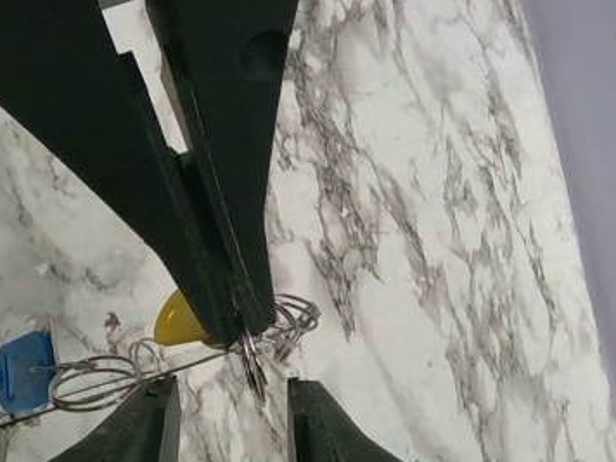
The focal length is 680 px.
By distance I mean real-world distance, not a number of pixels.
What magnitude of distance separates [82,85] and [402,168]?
0.461 metres

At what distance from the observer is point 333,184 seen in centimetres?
48.9

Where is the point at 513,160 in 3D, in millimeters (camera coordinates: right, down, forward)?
(186, -63, 644)

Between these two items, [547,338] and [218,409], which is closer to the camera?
[218,409]

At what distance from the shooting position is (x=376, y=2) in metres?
0.572

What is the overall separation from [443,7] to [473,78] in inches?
2.65

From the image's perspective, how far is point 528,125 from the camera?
676 mm

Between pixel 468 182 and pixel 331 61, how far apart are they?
0.162 m

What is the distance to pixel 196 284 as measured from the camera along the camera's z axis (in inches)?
5.43

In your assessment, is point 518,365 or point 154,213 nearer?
point 154,213

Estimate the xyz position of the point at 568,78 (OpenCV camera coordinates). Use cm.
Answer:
(25.5, -14.8, 70.3)

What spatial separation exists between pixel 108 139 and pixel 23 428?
0.848ft

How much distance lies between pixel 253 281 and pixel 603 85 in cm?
62.3

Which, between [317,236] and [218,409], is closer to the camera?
[218,409]

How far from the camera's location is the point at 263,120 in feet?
0.374

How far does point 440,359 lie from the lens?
51.3 centimetres

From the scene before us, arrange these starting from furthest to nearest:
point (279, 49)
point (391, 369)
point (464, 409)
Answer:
1. point (464, 409)
2. point (391, 369)
3. point (279, 49)

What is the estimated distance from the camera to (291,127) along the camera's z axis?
47.7 cm

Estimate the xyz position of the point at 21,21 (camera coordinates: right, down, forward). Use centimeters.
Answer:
(-3.3, -2.4, 7.9)

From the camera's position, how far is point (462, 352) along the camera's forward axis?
1.745 ft

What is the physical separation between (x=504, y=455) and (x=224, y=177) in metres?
0.484

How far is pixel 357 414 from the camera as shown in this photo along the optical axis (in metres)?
0.447

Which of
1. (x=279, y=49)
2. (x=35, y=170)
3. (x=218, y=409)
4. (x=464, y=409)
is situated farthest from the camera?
(x=464, y=409)
